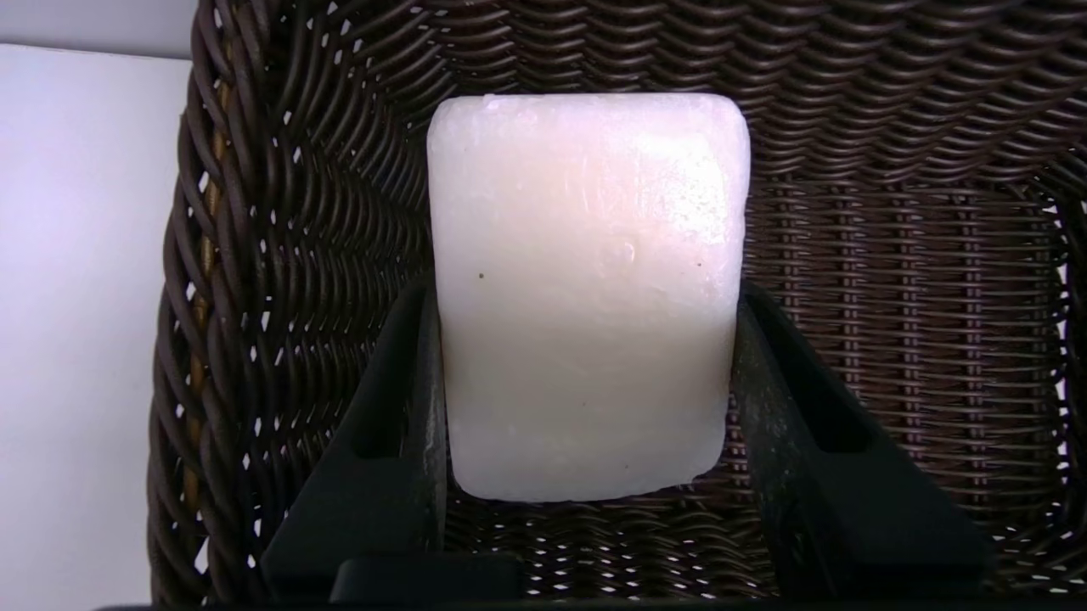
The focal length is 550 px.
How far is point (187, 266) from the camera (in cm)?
10.9
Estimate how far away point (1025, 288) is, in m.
0.203
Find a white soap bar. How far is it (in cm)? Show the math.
Location: (586, 298)
Edges: (587, 94), (591, 500)
Span in the image = sqrt((591 - 587)**2 + (500 - 94)**2) = 406 px
True span ~ 8.7 cm
Depth = focal length * true span / span in the image = 550 * 8.7 / 406 = 11.8 cm
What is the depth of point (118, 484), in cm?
21.0
